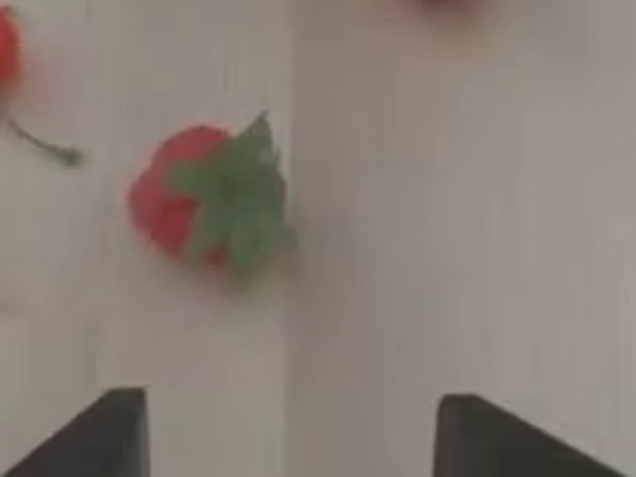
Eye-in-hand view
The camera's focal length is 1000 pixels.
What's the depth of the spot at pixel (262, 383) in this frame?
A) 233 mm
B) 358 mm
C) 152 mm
A)
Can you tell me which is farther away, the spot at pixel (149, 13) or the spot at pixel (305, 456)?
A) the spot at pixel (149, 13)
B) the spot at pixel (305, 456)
A)
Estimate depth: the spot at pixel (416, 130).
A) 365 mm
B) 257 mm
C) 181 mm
B)
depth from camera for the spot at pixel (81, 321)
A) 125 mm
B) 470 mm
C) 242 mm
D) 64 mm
C)
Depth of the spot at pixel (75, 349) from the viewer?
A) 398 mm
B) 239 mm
B)
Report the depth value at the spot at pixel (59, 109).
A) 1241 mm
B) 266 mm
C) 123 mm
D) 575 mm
B)
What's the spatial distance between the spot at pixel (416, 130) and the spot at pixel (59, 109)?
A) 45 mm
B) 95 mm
B)
